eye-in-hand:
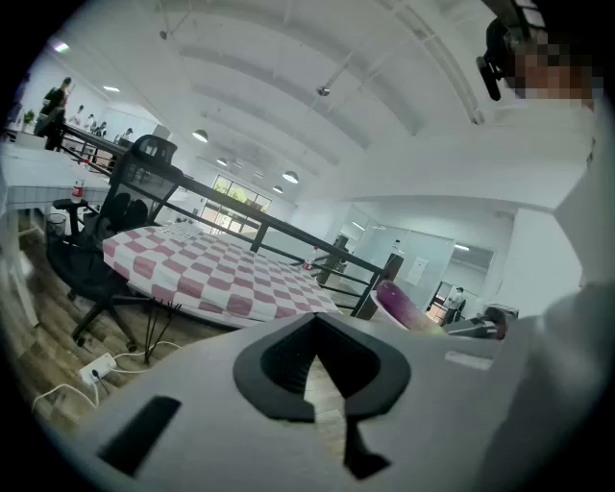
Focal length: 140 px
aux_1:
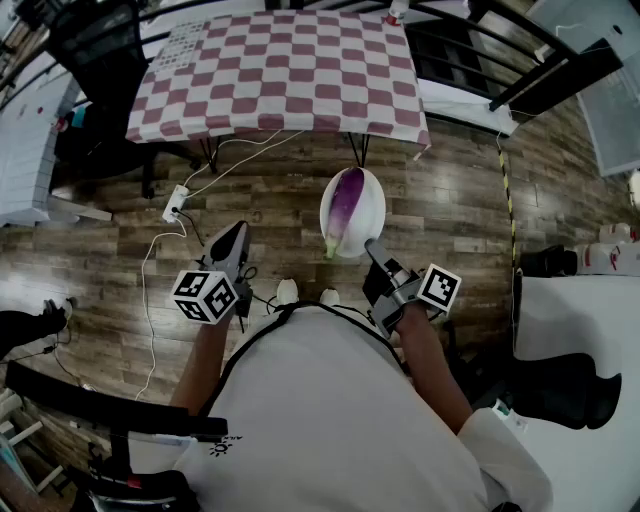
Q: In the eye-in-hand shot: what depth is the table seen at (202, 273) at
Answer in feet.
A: 1.6
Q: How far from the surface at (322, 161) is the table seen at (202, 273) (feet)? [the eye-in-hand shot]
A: 17.2
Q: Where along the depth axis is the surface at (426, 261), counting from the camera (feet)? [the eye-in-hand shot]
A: 10.4
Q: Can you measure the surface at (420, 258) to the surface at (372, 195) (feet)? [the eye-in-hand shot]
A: 7.3
